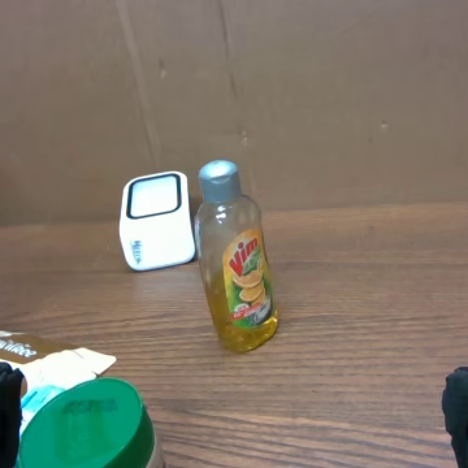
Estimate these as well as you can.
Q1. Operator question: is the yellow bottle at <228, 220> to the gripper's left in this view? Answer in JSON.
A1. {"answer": true}

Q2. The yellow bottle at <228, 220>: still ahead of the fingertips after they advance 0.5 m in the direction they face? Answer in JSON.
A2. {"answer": false}

